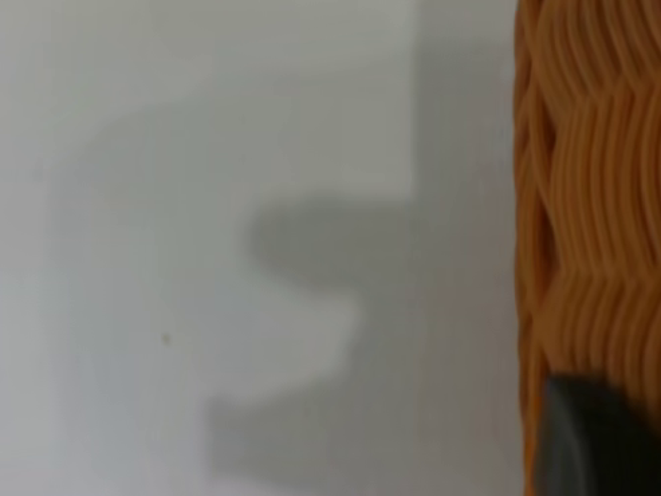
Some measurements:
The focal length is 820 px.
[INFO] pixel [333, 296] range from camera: 0.280 meters
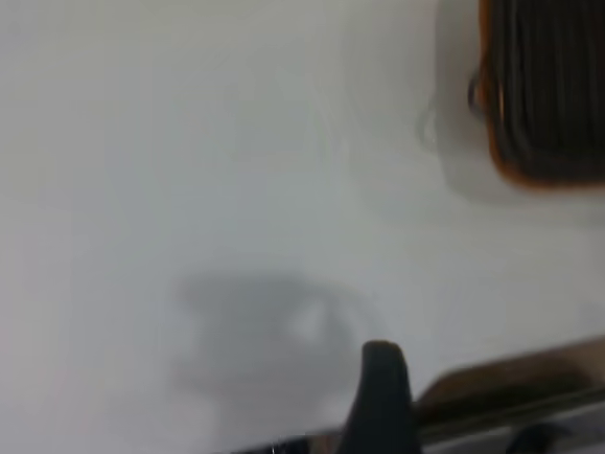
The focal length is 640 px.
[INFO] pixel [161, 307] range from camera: 0.536 meters
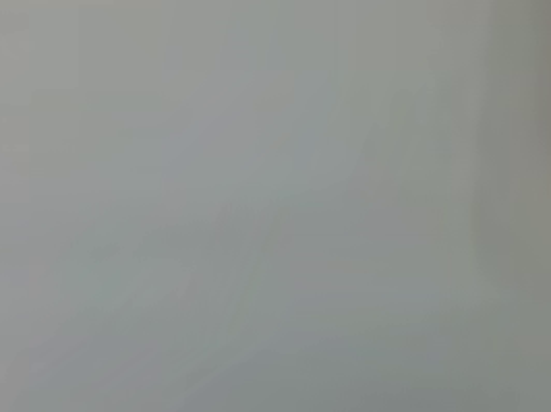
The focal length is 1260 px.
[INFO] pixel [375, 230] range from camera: 0.523 meters
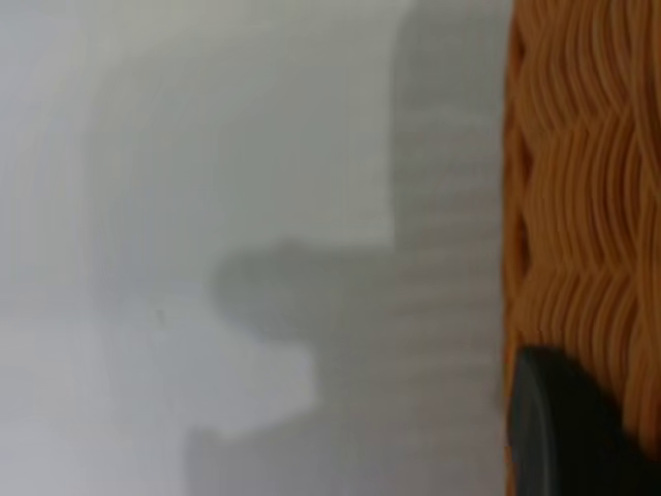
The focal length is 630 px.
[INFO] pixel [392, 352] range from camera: 0.228 meters
